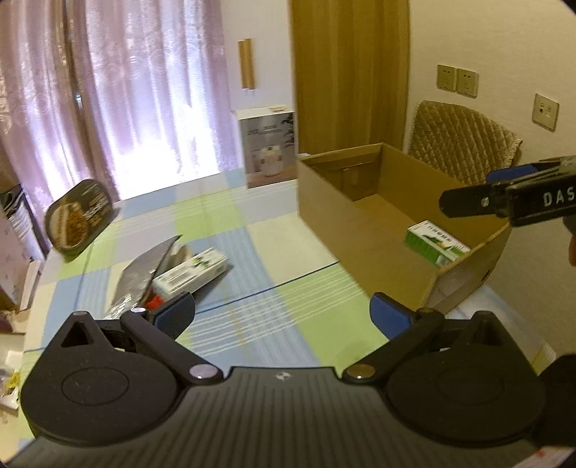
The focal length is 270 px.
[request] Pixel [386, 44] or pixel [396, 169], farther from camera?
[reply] pixel [386, 44]
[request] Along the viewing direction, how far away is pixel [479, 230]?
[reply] Approximately 35.8 centimeters.
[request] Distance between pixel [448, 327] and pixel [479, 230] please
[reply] Approximately 38.5 centimeters.
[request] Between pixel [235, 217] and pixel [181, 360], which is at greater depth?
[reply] Pixel [235, 217], I'd say.
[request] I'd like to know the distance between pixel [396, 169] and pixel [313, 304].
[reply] Estimated: 33.5 centimeters.
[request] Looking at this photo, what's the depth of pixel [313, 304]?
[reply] Somewhere near 37.4 centimeters.
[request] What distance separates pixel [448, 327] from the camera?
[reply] 8.0 centimeters, roughly.
